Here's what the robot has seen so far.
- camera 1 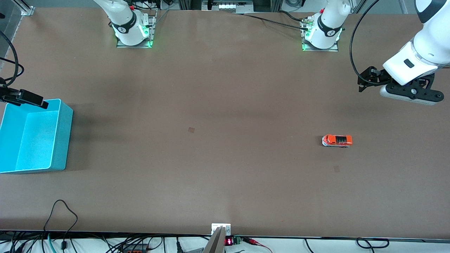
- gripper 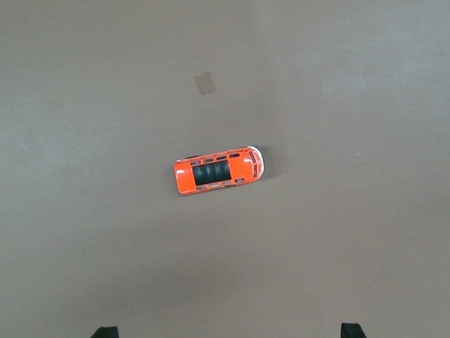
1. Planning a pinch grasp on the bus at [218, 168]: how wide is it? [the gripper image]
4.9 cm
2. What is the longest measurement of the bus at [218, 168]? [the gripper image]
12.3 cm
